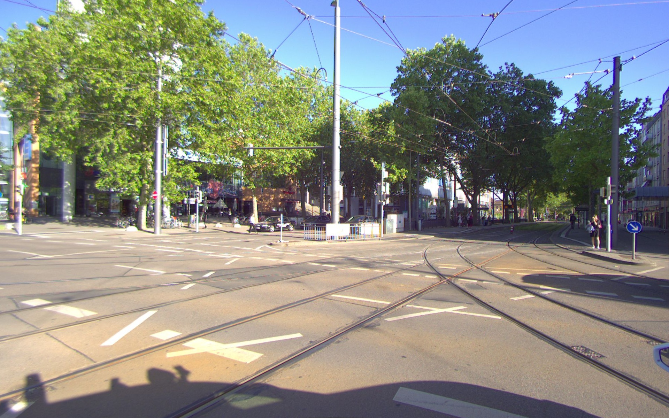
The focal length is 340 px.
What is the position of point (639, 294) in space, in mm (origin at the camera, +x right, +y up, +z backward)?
(6315, -1665, -7158)

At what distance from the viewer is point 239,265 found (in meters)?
10.5

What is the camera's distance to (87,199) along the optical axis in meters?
45.7

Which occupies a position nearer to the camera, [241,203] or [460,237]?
[460,237]

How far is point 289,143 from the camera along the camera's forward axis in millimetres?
34464

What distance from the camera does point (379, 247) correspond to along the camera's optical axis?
16779 millimetres

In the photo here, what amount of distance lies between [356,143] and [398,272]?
138 feet

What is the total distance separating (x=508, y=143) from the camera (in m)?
41.5

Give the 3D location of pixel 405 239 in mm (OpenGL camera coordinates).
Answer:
(4422, -1754, -22270)

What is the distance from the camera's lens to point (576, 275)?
369 inches

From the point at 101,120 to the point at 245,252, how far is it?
62.9ft

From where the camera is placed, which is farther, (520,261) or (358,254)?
(358,254)

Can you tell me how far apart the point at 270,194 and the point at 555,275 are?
214 ft

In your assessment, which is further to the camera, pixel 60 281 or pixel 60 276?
pixel 60 276

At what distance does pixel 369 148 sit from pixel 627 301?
47.2m

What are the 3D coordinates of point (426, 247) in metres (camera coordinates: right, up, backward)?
(4.45, -1.74, -17.14)

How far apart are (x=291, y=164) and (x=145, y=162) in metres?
15.0

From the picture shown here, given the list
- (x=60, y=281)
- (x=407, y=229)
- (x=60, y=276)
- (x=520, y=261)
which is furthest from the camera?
(x=407, y=229)

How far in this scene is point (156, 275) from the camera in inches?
348

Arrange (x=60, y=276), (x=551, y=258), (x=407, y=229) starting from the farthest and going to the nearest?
(x=407, y=229) → (x=551, y=258) → (x=60, y=276)

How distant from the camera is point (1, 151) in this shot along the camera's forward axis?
86.0 ft

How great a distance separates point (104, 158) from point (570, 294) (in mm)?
31389

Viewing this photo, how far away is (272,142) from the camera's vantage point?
32914 millimetres
